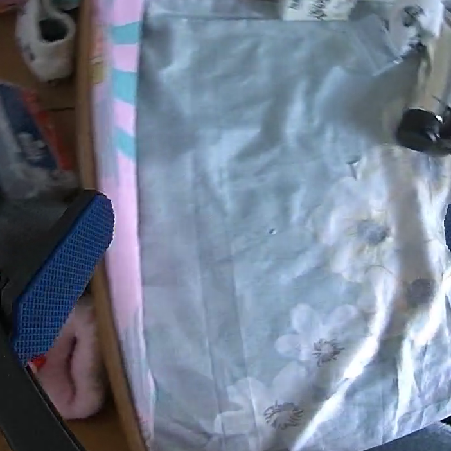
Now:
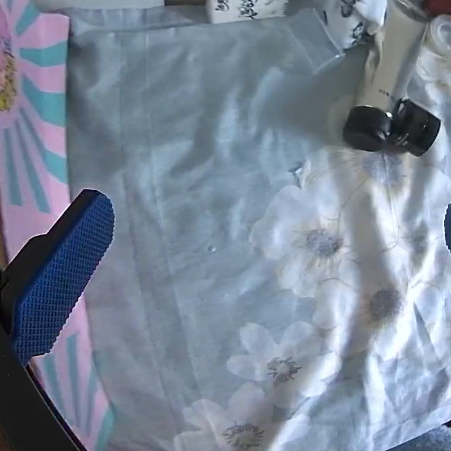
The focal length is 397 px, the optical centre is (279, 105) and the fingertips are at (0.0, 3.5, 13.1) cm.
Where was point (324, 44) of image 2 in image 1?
[382, 49]
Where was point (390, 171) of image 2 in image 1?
[433, 171]
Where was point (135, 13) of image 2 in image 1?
[207, 1]
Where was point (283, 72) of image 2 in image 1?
[346, 71]
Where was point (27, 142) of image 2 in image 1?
[104, 116]
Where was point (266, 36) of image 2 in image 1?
[330, 36]
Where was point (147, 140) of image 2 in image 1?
[217, 124]
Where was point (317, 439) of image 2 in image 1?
[349, 420]
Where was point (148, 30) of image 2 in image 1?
[220, 19]
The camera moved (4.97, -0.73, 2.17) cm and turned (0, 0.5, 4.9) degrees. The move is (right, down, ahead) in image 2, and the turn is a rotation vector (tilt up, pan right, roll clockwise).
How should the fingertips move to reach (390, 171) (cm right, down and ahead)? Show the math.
Match in image 1: (433, 171)
Lens distortion: too large to triangulate
Depth ≈ 32.5 cm
Right of the camera ≈ 9.4 cm
Down from the camera ≈ 5.7 cm
From the fingertips = (right, down, depth) - fingertips = (9.4, 5.7, 32.5) - (0.0, 3.5, 13.1) = (9.4, 2.2, 19.4) cm
Is that point where the fingertips would close? no
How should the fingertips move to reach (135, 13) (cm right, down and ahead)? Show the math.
Match in image 1: (207, 1)
Lens distortion: too large to triangulate
Depth ≈ 30.9 cm
Right of the camera ≈ -12.0 cm
Down from the camera ≈ -7.7 cm
From the fingertips = (right, down, depth) - fingertips = (-12.0, -7.7, 30.9) - (0.0, 3.5, 13.1) = (-12.0, -11.2, 17.8) cm
Is that point where the fingertips would close? no
